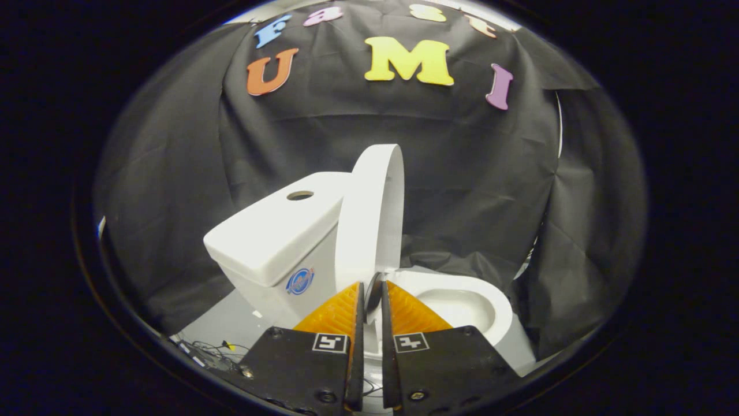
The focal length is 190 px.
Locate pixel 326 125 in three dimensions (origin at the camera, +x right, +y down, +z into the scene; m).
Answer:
(-0.234, -0.478, 0.791)

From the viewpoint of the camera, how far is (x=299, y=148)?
85.5cm

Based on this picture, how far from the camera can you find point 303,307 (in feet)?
0.69

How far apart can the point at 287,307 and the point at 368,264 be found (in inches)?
5.76

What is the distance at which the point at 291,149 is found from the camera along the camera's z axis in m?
0.86

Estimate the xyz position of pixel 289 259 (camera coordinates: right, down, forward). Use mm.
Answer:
(-91, 59, 178)

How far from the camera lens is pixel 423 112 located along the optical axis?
2.374 ft

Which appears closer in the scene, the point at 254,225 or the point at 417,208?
the point at 254,225

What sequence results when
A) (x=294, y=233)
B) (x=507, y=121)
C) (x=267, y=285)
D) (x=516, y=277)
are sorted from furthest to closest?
(x=516, y=277)
(x=507, y=121)
(x=294, y=233)
(x=267, y=285)

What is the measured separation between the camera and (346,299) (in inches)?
4.33

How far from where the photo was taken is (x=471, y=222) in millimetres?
999

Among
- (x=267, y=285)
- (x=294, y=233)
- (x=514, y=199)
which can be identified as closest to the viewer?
(x=267, y=285)

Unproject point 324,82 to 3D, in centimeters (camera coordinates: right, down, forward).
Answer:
(-23.9, -70.1, 65.4)

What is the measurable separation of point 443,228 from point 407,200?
11.96 inches

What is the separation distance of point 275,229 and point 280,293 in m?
0.09

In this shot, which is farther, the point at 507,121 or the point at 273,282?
the point at 507,121

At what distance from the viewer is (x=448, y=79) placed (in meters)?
0.57

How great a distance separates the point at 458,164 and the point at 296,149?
835mm

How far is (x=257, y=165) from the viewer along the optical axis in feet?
2.95

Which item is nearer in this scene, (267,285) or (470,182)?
(267,285)

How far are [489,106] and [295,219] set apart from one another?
97.6cm

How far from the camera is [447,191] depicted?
94.2cm

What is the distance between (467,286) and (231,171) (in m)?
1.34
